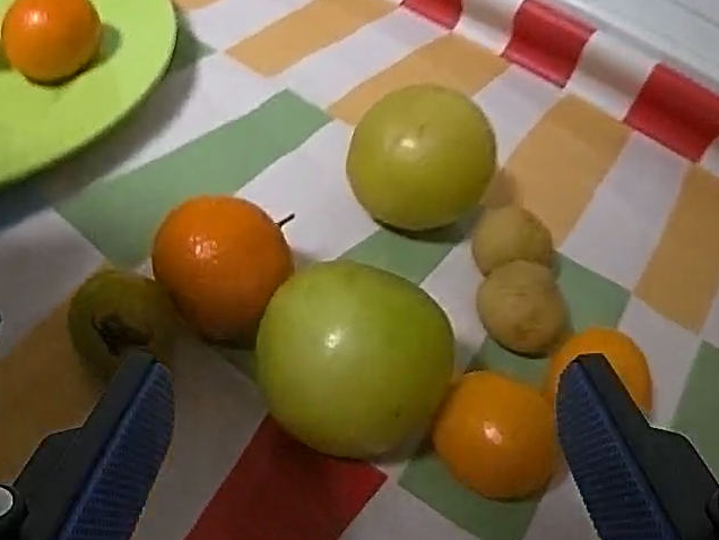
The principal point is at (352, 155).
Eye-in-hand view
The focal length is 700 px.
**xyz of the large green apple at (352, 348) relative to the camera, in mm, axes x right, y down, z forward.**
-3, 39, 154

